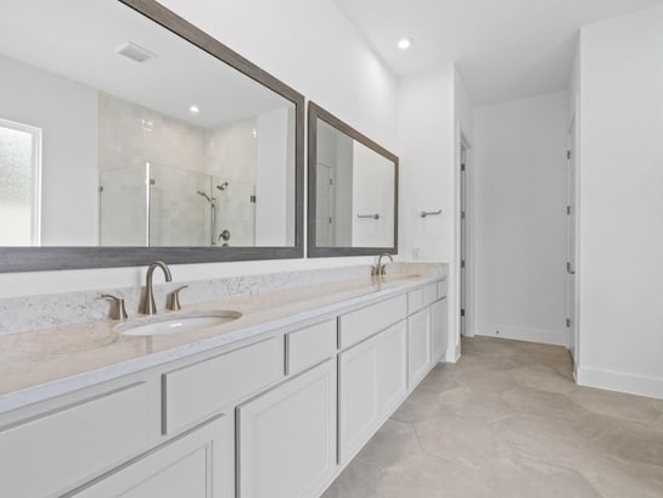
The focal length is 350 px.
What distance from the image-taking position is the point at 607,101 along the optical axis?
268 centimetres

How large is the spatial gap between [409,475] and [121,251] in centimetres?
161

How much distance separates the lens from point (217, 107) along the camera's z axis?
66.0 inches

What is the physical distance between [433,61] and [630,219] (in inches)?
86.4

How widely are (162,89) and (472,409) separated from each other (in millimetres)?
2561

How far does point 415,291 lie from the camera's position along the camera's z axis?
2.49 meters

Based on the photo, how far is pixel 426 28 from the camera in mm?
2802

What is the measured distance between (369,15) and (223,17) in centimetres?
146

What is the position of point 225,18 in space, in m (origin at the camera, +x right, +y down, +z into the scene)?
(-0.50, -1.10, 1.69)

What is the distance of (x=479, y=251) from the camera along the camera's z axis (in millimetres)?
4387

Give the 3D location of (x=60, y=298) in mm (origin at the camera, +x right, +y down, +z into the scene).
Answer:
(-839, 156, 1121)

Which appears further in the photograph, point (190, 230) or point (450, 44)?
point (450, 44)

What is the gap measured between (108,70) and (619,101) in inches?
134

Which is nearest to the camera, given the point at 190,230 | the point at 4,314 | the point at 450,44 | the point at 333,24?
the point at 4,314

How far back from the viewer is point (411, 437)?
1.97 meters

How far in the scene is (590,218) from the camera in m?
2.74

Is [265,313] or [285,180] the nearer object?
[265,313]

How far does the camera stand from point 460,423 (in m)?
2.14

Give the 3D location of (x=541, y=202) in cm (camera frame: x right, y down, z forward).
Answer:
(251, -55, 399)

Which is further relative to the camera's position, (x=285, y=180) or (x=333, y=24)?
(x=333, y=24)

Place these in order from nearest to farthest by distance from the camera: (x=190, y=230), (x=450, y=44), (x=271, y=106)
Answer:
(x=190, y=230)
(x=271, y=106)
(x=450, y=44)

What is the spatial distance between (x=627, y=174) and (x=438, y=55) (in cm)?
189

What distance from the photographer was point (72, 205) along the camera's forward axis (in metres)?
1.17
